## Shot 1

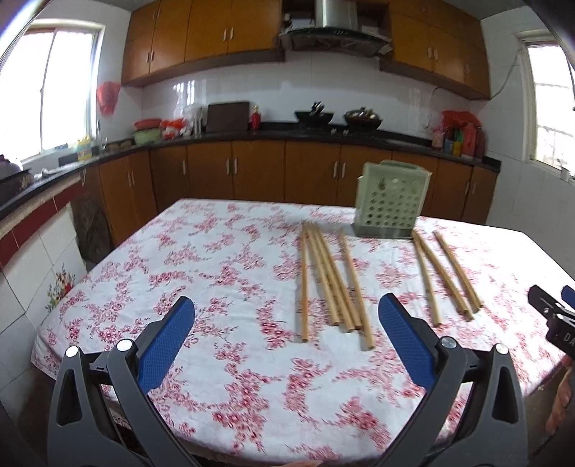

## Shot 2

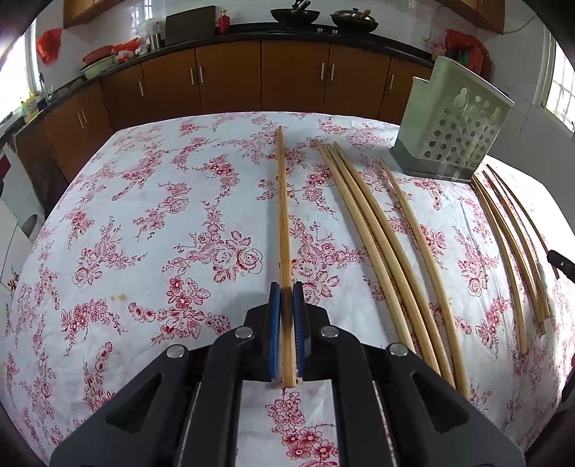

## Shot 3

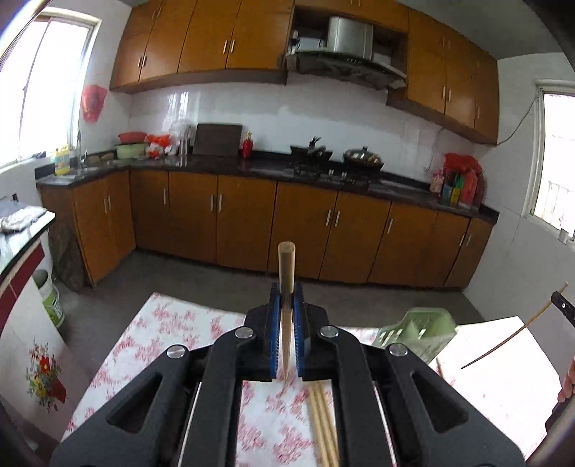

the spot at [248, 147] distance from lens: 67 in
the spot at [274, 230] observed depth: 57 in
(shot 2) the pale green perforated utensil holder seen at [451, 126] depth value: 6 in
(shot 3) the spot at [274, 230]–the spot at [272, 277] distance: 16 in
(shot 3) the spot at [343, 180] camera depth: 55 in
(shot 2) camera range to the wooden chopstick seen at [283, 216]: 6 in
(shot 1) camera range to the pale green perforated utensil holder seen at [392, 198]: 14 in
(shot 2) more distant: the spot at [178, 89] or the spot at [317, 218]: the spot at [178, 89]
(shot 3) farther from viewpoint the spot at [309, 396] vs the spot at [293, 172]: the spot at [293, 172]
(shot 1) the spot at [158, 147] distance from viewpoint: 58 in
